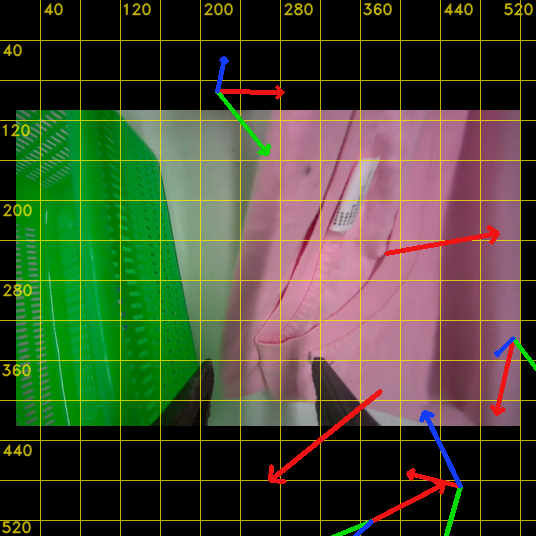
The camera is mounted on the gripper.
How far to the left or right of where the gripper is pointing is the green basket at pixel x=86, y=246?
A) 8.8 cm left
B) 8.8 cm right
A
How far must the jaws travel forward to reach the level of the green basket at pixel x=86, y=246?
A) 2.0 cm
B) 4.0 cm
A
